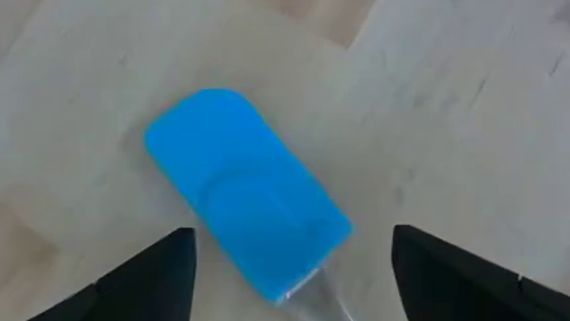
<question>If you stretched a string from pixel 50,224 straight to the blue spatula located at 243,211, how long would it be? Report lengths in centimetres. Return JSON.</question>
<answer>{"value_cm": 5.6}</answer>
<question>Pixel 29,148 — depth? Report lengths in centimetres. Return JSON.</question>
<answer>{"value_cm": 11.9}</answer>
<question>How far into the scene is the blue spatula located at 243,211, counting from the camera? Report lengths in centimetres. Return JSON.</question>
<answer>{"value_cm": 11.8}</answer>
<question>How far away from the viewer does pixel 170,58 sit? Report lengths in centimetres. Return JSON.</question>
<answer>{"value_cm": 12.6}</answer>
